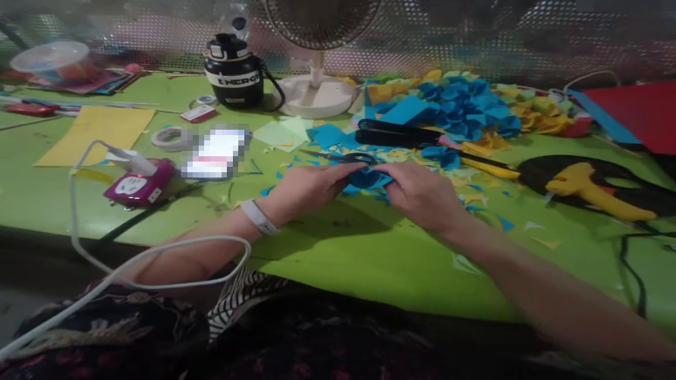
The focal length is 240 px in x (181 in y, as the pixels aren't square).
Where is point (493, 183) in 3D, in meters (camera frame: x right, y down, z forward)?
(0.247, -0.017, 0.436)

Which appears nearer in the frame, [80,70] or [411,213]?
[411,213]

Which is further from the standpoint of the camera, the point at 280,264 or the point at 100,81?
the point at 100,81

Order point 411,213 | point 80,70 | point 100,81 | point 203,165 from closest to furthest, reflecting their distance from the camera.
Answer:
point 411,213, point 203,165, point 80,70, point 100,81

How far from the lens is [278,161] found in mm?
405

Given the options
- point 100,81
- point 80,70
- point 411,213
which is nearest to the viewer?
point 411,213

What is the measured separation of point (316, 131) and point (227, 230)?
0.315 meters

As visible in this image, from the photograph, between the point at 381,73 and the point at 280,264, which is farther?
the point at 381,73

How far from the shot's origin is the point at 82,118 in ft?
1.282

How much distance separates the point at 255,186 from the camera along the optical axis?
36.5 centimetres

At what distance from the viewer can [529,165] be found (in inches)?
18.54

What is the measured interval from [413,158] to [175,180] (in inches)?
16.37

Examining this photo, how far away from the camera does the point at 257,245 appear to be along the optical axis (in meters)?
0.311

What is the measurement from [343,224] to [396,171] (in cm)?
12.7

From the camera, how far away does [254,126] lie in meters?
0.453

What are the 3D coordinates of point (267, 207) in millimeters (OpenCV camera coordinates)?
(-85, 28, 275)

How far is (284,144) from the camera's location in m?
0.432

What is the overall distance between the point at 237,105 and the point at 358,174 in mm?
370

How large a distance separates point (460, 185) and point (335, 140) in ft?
0.759

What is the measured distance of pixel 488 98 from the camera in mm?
493

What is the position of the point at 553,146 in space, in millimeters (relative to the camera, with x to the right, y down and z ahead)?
(398, -113, 513)

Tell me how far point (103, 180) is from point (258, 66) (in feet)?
1.276

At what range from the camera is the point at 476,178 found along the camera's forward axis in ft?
1.452
